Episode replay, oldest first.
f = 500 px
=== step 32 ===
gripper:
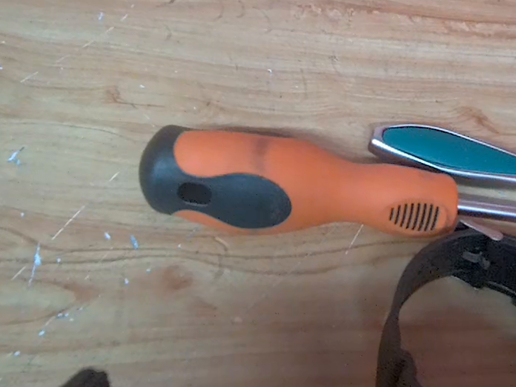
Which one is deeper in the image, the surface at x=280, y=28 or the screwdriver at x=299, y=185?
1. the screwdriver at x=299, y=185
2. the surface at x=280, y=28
2
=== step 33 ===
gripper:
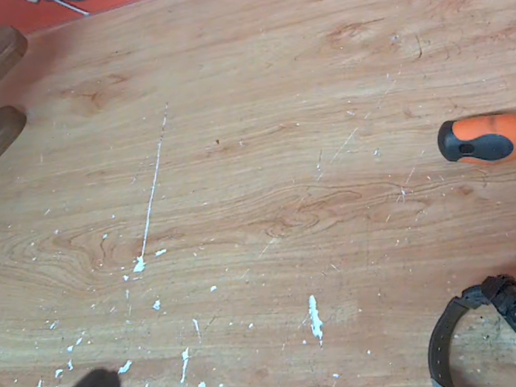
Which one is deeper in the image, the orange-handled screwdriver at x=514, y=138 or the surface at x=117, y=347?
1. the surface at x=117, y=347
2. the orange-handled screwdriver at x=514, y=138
1
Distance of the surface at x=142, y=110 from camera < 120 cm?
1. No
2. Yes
2
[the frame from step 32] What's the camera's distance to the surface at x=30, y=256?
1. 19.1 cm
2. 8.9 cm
1
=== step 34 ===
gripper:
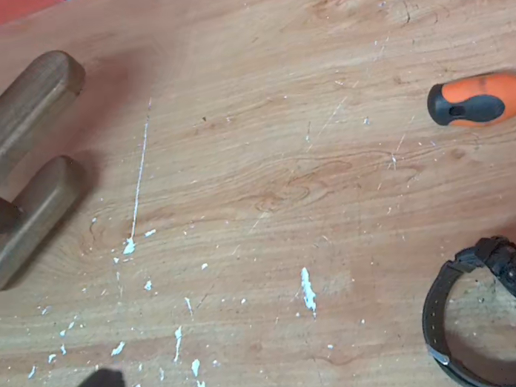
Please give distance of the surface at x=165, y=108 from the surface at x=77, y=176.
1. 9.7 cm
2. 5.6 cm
1
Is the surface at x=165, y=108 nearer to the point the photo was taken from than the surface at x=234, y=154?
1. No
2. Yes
1
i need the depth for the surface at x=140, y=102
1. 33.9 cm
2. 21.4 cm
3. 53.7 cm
3
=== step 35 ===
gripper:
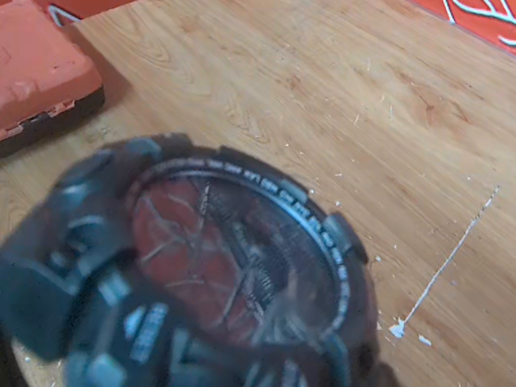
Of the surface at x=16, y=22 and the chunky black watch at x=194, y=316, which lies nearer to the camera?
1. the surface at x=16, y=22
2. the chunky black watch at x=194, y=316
2
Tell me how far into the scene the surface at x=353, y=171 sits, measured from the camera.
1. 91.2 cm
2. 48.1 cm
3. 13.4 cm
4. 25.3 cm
2
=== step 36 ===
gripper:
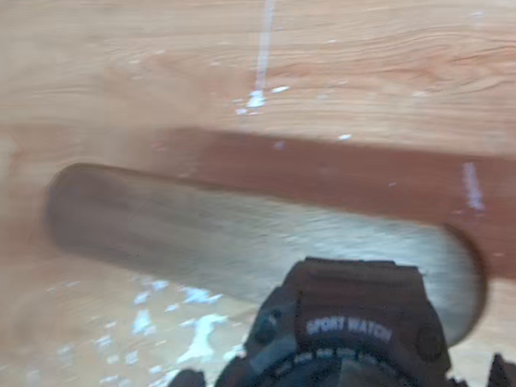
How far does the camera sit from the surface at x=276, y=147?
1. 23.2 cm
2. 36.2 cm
2
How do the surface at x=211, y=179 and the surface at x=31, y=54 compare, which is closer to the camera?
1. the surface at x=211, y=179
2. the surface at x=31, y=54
1
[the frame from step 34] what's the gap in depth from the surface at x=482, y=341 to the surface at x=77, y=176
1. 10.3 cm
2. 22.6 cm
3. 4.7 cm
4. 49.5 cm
2
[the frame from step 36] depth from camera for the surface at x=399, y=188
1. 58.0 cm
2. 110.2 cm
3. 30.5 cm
3
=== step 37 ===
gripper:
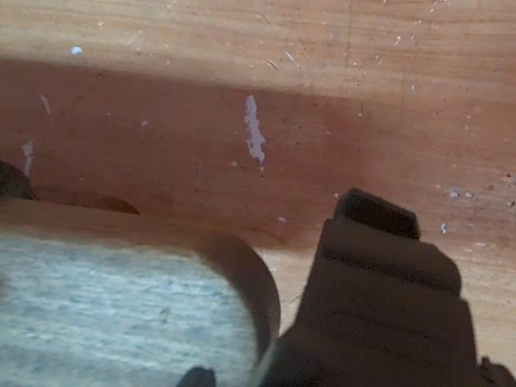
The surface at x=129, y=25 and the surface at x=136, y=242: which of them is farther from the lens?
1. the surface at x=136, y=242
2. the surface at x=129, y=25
2
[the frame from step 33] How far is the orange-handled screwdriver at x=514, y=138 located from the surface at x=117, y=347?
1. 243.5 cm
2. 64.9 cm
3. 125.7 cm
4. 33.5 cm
4
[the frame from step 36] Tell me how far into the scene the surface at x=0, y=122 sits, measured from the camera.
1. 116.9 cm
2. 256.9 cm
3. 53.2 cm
3
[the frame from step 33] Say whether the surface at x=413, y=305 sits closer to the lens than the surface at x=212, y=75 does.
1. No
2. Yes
2
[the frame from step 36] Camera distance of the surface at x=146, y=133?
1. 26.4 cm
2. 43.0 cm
2
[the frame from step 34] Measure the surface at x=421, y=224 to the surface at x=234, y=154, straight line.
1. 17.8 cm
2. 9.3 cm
1
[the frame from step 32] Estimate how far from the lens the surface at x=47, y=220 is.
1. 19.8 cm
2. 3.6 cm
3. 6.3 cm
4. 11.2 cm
1
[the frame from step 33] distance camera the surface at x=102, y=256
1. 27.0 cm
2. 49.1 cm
2
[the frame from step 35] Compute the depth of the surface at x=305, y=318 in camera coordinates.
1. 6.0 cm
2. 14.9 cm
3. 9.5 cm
3
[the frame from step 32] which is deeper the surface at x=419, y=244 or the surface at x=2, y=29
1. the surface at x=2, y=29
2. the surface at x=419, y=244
1
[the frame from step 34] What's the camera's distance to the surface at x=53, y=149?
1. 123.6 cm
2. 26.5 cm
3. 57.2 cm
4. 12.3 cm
3
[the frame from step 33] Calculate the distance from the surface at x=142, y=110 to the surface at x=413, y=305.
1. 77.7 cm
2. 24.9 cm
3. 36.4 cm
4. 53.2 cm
3
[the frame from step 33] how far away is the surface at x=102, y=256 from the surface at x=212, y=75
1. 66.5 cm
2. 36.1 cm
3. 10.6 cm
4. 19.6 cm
4
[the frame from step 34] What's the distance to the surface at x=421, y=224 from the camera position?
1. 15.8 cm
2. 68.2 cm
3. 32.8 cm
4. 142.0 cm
3
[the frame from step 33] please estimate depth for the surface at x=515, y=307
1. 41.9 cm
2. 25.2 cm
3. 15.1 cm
2
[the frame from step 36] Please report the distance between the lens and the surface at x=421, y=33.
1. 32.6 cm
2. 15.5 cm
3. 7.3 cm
1
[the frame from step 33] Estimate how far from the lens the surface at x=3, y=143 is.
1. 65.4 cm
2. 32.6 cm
1
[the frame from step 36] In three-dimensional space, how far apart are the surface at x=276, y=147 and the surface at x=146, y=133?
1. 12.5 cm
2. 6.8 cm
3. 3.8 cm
1
